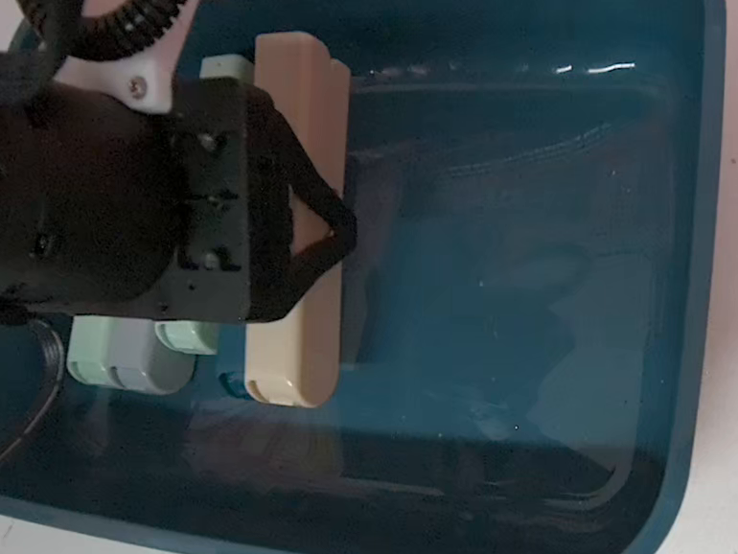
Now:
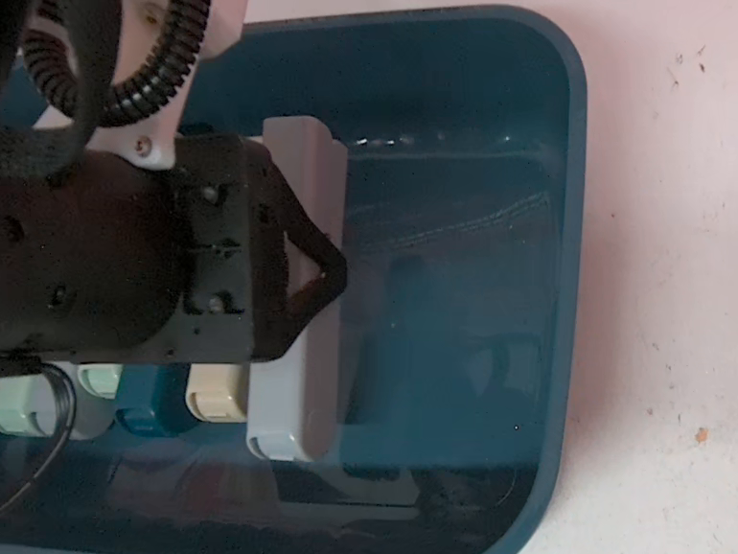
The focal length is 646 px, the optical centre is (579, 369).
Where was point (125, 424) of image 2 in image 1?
[216, 380]
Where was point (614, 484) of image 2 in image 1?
[729, 473]
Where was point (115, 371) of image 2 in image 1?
[193, 325]
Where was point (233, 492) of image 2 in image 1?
[317, 455]
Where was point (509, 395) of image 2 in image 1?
[611, 366]
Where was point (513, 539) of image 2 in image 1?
out of view
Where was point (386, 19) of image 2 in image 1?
out of view
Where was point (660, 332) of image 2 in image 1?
out of view
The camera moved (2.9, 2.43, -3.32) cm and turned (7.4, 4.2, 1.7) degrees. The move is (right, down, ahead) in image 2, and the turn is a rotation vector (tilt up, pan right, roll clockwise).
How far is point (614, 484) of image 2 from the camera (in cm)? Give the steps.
In image 1: (729, 473)
Lens distortion: small
With the camera's turn undone = (729, 473) rotated by (-7.4, -4.2, -1.7) degrees = (688, 555)
Parallax in x = 688 − 614 = 74 px
Pixels from centre = 688 − 579 = 109 px
Depth = (focal length × move right − pixels from centre × move ahead) ÷ parallax = (646 × 2.9 − 109 × (-3.32)) ÷ 74 = (1873.4 − (-361.88)) ÷ 74 = 2235.28 ÷ 74 = 30.2 cm
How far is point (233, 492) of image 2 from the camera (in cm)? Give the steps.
In image 1: (317, 455)
Lens distortion: small, but non-square pixels can throw off triangulation
Estimated depth ≈ 33.4 cm
